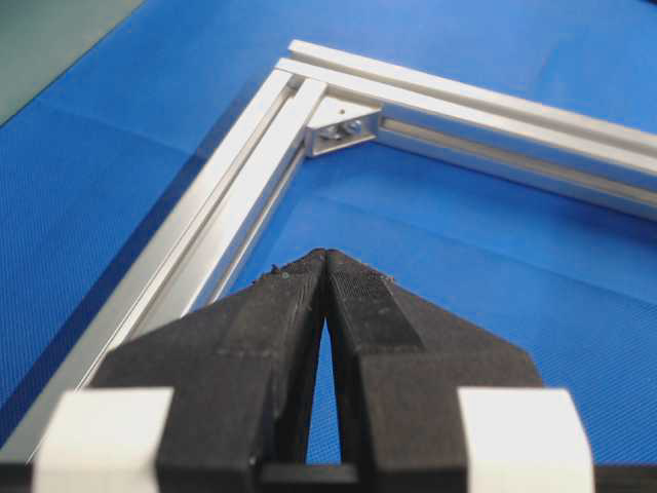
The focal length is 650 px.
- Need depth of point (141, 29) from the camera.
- Approximately 37.4 centimetres
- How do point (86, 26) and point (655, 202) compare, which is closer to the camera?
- Point (655, 202)
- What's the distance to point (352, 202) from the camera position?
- Approximately 29.7 centimetres
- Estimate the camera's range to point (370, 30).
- Approximately 38.5 centimetres
